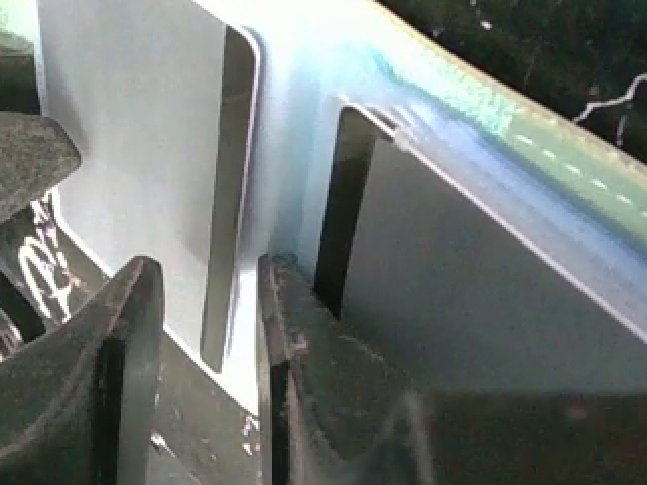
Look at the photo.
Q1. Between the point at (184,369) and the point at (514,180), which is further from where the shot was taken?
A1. point at (184,369)

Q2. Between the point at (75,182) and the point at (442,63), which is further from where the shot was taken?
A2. point at (75,182)

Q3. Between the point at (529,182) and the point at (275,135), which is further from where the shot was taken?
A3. point at (275,135)

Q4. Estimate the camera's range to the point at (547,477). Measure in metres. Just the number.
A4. 0.033

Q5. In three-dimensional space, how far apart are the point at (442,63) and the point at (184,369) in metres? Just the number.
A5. 0.132

